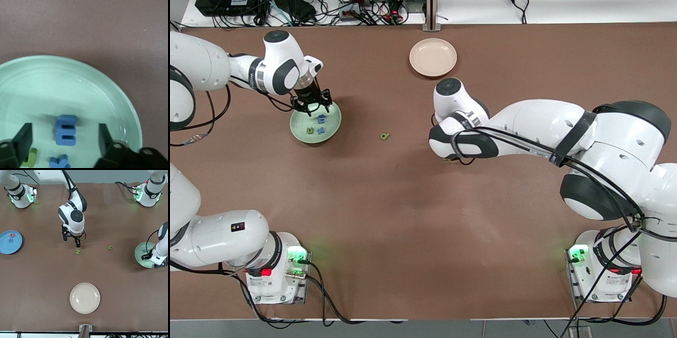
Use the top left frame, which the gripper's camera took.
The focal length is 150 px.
Query: how far till the fingertips are even with the green plate near <38, 88>
Answer in centimetres. Tell me briefly.
Result: Something like 1.5cm.
Query: gripper has to go left to reach the green plate near <38, 88>?
Result: yes
Query: Give the vertical distance between the gripper's pointing direction and the green plate near <38, 88> in the hand-mounted camera view. Answer in centimetres. Answer in a sentence.
Result: Offset is 4.9cm up.
